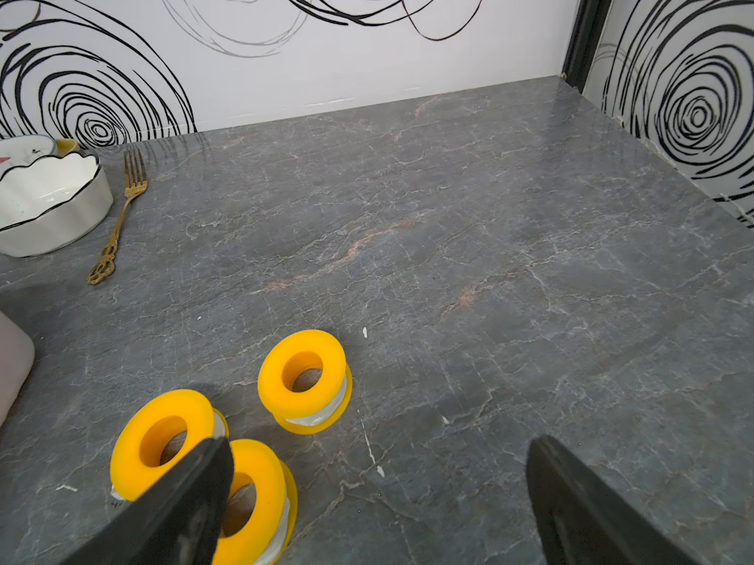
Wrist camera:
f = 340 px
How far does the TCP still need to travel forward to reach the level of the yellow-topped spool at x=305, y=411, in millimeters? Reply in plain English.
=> 80 mm or so.
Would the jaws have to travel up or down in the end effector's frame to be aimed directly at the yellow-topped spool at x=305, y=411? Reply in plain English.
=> In the gripper's frame, the vertical direction toward the yellow-topped spool at x=305, y=411 is down.
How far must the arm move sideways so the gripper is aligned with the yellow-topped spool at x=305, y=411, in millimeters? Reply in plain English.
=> Roughly 44 mm to the left for the yellow-topped spool at x=305, y=411.
